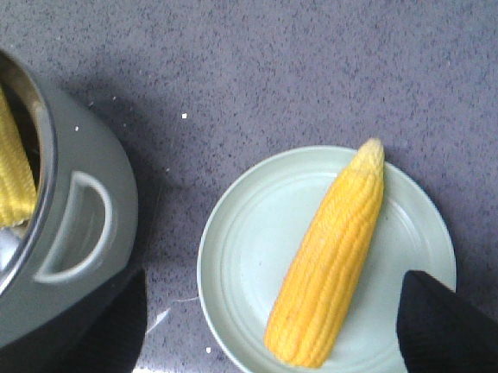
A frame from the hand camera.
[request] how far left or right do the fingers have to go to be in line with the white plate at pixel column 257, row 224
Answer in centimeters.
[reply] 1.4 left
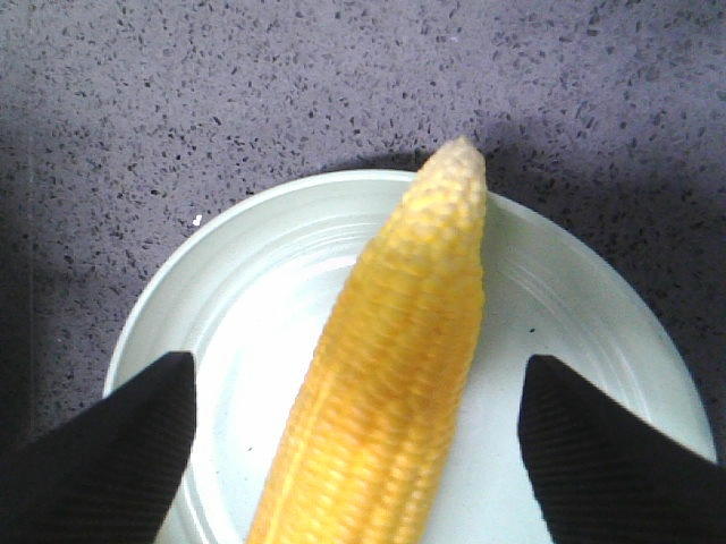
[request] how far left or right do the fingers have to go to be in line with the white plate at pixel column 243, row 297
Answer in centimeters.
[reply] 4.3 left
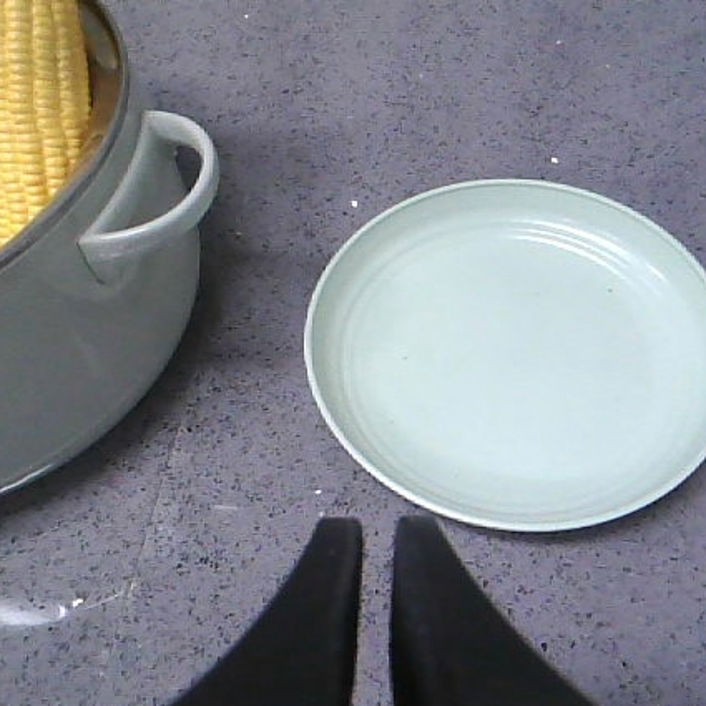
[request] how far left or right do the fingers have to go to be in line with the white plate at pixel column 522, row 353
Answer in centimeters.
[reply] 7.2 right
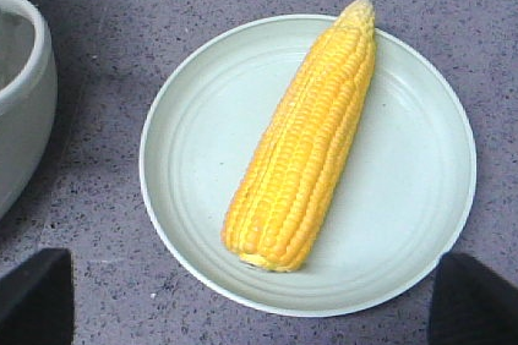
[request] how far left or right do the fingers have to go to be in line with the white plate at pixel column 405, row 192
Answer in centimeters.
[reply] 9.1 right
